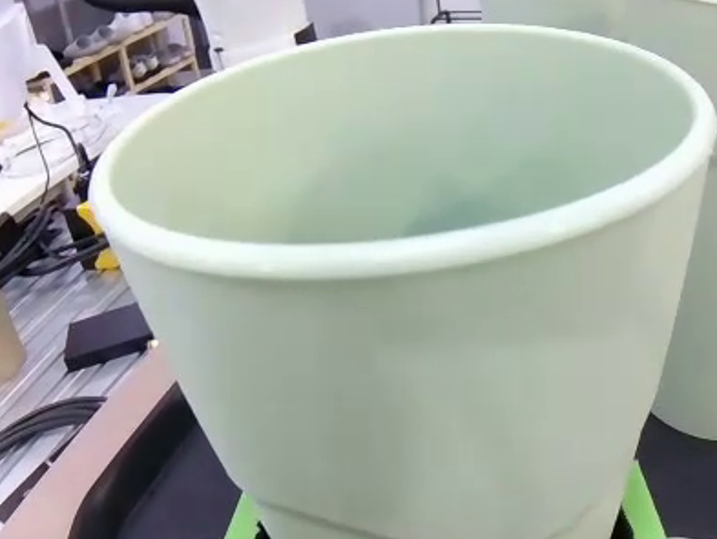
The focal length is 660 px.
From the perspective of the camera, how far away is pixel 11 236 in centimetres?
74.6

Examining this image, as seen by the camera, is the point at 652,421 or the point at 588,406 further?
the point at 652,421

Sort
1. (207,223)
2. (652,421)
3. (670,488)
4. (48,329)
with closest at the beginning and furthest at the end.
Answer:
(207,223) < (670,488) < (652,421) < (48,329)

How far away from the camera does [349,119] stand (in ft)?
0.393

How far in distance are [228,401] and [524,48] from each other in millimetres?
75

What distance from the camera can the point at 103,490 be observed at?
232 mm

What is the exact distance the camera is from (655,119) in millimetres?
85

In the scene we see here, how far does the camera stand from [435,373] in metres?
0.061

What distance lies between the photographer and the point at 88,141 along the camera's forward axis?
3.007ft

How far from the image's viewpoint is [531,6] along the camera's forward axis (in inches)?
10.34

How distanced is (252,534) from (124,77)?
3209mm

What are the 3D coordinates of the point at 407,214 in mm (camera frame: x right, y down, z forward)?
(9, -11, 128)

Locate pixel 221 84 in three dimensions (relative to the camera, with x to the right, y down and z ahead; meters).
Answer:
(-0.023, -0.031, 0.106)

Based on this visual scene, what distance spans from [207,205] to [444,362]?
61 mm

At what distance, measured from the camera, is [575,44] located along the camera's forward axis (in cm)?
9.8

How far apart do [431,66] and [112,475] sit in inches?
7.92

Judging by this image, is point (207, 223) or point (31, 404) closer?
point (207, 223)

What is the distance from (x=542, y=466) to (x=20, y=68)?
3.217 feet

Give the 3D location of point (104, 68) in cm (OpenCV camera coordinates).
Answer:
(-123.8, -96.9, 295.3)

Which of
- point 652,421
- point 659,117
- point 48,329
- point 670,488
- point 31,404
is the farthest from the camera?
point 48,329

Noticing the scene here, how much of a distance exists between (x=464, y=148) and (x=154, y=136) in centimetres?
5.6

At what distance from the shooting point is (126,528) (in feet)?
0.743
